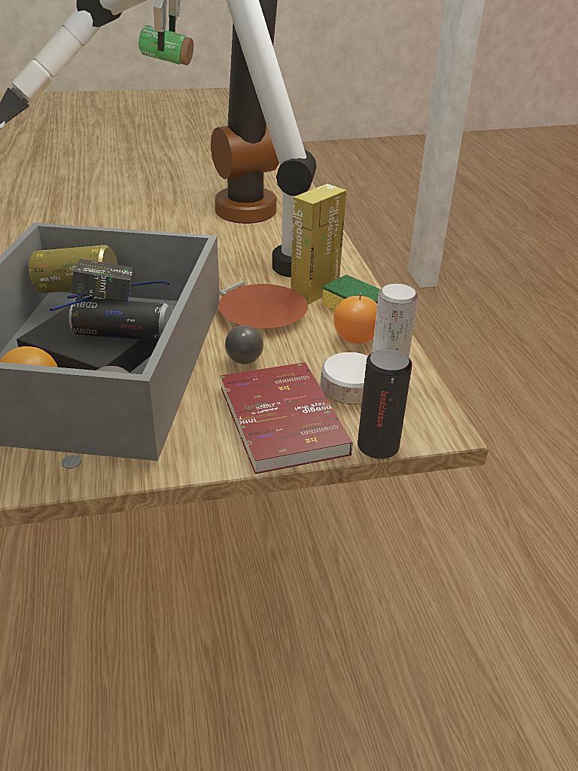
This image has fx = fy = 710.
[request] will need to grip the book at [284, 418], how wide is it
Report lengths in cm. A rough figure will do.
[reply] 13
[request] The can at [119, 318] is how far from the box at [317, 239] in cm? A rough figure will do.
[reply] 35
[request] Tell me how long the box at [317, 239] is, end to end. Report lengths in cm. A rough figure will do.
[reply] 19
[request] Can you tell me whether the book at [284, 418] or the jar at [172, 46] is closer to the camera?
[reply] book
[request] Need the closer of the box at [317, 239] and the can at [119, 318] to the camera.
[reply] can
